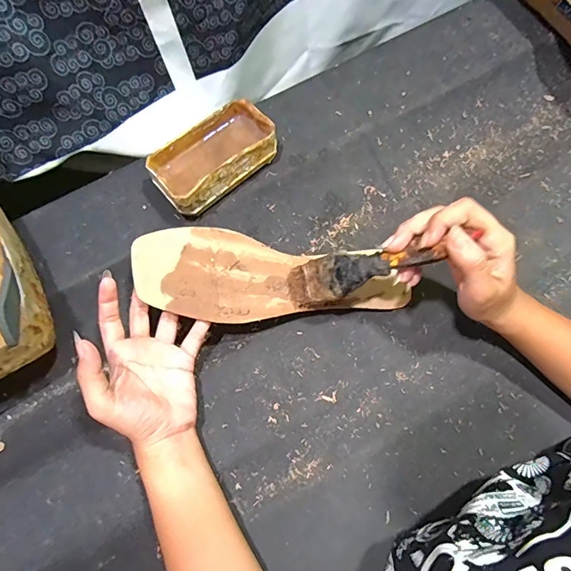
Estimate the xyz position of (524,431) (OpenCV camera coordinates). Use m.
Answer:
(0.202, 0.123, 0.360)

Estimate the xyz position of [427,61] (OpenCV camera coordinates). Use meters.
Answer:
(0.165, -0.260, 0.496)

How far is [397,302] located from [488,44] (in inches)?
13.59

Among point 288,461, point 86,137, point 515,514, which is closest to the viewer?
point 515,514

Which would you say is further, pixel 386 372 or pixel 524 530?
pixel 386 372

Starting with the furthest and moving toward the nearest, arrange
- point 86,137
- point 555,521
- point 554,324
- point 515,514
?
point 86,137 > point 554,324 > point 515,514 > point 555,521

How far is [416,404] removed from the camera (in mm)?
371

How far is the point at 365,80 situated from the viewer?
489 mm

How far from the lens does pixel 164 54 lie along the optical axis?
1.688ft

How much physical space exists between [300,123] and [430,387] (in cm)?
30.8

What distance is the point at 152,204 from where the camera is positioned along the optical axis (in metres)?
0.446

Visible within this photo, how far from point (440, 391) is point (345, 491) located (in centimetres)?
11.7

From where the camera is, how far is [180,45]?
0.513m

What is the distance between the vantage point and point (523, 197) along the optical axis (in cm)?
43.3

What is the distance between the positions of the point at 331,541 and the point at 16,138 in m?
0.533

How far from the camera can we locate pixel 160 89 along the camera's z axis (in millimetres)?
541

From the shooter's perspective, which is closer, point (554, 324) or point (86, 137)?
point (554, 324)

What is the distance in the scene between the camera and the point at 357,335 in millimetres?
394

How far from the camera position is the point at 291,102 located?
48.2 cm

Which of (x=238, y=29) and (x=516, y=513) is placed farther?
(x=238, y=29)

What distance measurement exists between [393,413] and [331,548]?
117 mm

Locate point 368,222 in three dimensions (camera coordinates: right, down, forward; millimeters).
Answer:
(88, -67, 454)

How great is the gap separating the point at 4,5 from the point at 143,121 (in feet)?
0.564
